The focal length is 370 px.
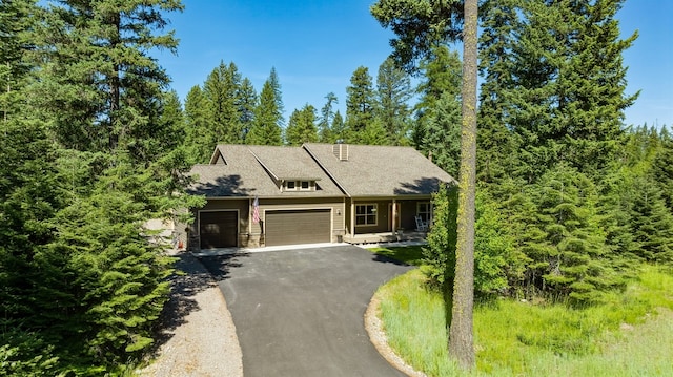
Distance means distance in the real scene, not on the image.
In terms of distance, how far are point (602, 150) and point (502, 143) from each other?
53.9 ft

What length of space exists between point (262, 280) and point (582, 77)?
1651 centimetres

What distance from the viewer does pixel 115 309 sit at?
773 centimetres

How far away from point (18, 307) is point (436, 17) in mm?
14324

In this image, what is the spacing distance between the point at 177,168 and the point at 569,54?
17.6m

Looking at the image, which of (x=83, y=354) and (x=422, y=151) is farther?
(x=422, y=151)

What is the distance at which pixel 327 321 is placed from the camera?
34.3ft

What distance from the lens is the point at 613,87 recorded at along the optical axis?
55.0ft

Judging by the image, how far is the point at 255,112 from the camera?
48.2 metres

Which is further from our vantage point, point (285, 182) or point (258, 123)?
point (258, 123)

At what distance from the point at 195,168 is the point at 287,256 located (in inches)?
299

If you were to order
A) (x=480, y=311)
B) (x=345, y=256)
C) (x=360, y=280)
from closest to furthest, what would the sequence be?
(x=480, y=311) < (x=360, y=280) < (x=345, y=256)

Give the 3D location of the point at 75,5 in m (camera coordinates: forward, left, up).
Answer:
(9.84, 6.89, 4.82)

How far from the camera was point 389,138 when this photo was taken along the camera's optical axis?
50.9 metres

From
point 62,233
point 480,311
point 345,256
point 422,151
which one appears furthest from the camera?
point 422,151

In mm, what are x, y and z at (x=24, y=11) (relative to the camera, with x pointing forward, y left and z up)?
(10516, 8778, 5003)

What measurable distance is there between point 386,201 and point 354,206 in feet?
8.21

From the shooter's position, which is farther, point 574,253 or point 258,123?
point 258,123

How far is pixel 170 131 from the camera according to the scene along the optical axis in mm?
11023

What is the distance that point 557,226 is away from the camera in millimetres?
12930

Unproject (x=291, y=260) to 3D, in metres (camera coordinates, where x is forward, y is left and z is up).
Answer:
(17.02, 2.04, -3.31)

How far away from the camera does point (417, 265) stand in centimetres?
1639

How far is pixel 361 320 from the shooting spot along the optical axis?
10.7 m
